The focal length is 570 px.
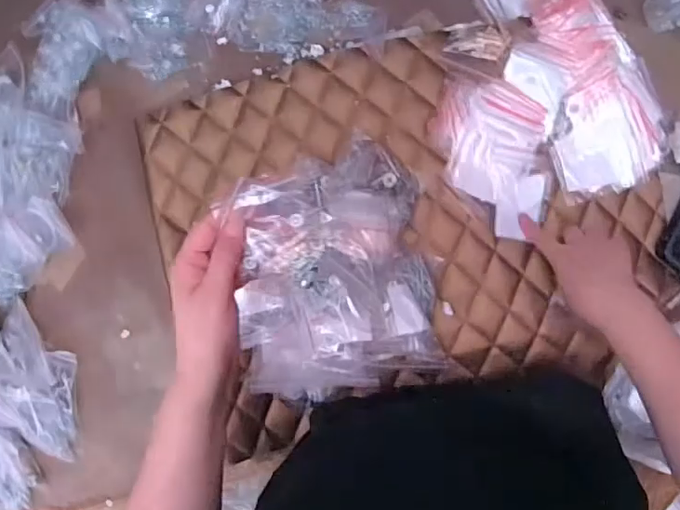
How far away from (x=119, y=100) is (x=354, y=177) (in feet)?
1.020

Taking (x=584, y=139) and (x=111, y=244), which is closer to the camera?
(x=584, y=139)

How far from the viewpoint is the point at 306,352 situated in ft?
1.879

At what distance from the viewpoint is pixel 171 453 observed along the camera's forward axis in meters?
0.399

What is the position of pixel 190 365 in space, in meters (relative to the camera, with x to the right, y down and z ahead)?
(-0.109, 0.080, 0.403)

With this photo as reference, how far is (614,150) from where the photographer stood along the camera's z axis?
57.7 centimetres

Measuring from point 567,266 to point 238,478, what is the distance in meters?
0.478

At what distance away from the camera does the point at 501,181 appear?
602mm

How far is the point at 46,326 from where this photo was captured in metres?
0.703

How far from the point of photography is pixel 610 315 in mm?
463

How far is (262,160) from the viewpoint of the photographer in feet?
2.080

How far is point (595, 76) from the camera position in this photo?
565 millimetres

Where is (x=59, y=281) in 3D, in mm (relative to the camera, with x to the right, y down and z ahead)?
(-371, 30, 693)

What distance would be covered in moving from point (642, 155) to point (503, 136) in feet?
0.536

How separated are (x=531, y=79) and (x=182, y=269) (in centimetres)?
41.7

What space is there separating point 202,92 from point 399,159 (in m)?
0.238

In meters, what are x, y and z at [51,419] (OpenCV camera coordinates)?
(-0.377, 0.209, 0.655)

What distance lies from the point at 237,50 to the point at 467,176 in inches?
11.76

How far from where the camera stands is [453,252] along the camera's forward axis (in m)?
0.614
